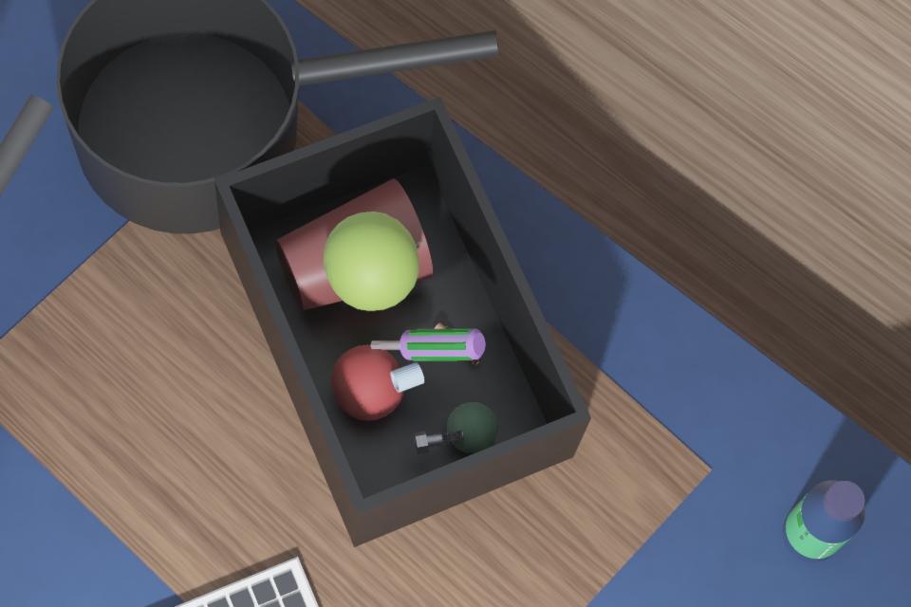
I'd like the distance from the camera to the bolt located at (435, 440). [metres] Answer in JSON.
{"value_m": 1.69}
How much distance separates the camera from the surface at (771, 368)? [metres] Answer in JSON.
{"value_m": 1.78}
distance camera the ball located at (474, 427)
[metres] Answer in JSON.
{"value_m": 1.70}
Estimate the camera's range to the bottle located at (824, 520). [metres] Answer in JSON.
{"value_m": 1.64}
